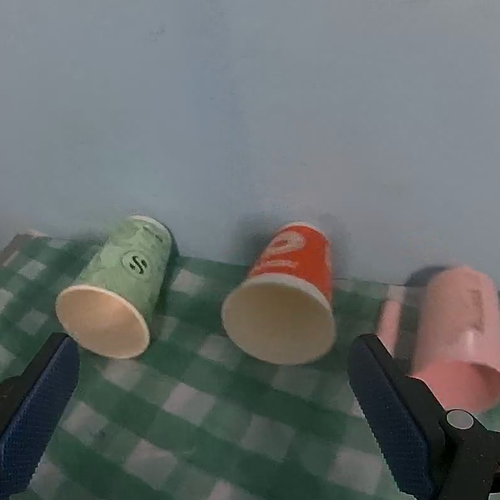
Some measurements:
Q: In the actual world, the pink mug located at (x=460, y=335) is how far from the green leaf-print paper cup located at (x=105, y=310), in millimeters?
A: 287 mm
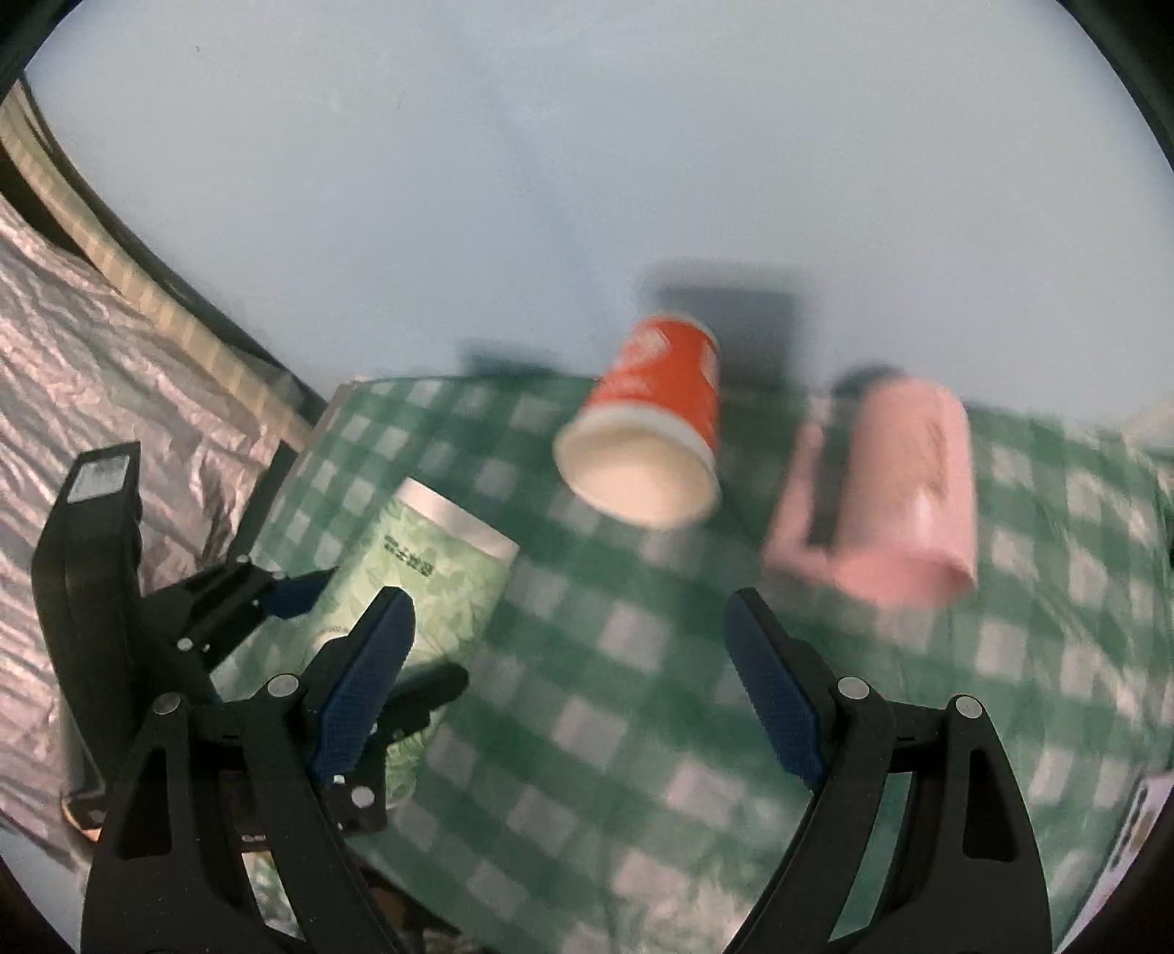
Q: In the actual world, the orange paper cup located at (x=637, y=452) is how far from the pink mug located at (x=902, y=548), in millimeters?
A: 131 mm
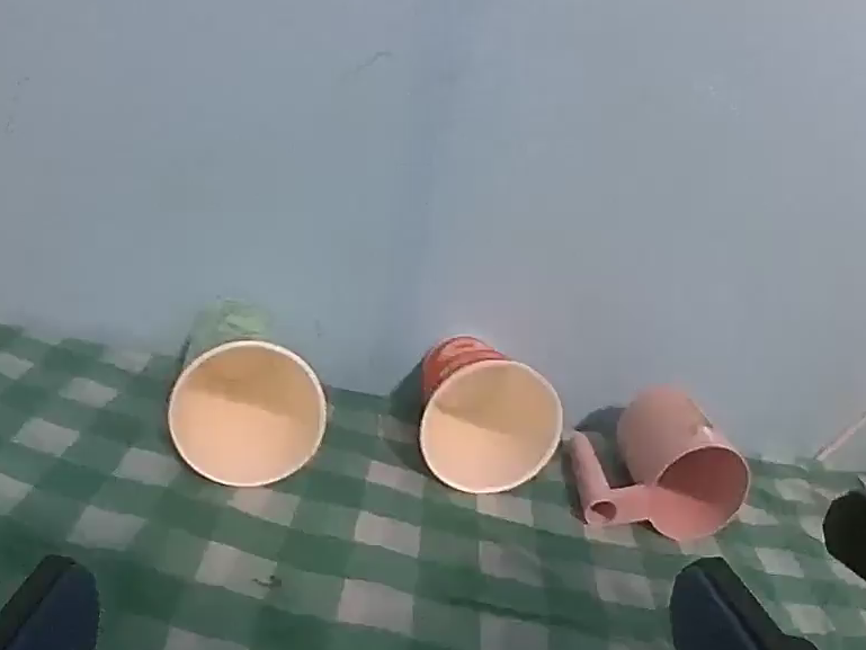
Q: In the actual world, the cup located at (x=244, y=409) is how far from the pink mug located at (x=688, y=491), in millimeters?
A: 310 mm
